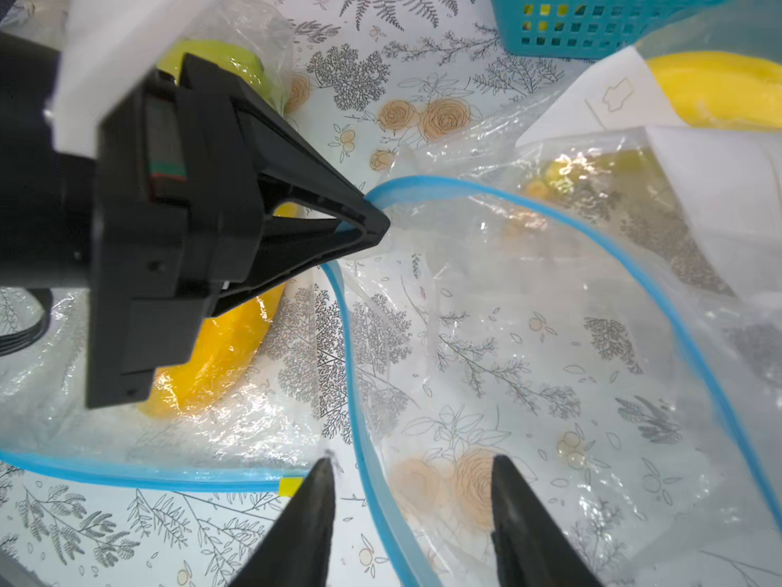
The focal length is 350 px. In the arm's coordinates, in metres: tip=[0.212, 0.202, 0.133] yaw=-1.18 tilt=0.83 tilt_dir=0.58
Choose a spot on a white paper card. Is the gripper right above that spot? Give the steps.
White paper card: at (714, 176)
Spot straight below the gripper: (452, 442)
Offset right in the picture ≈ 0.096 m
Offset up in the picture ≈ 0.081 m
Picture right, in the arm's axes = (cos(yaw), sin(yaw)) = (cos(-1.18), sin(-1.18)) = (0.381, -0.925)
Picture up, in the arm's axes = (-sin(yaw), cos(yaw)) = (0.925, 0.381)
Move = offset right * picture right + offset up * picture up = 0.096 * (0.381, -0.925) + 0.081 * (0.925, 0.381) = (0.112, -0.058) m
New position = tip + move = (0.212, 0.202) + (0.112, -0.058) = (0.324, 0.144) m
Length of the move = sqrt(0.112^2 + (-0.058)^2) = 0.126 m
Lined up (within 0.02 m)? 0.126 >= 0.02, so no
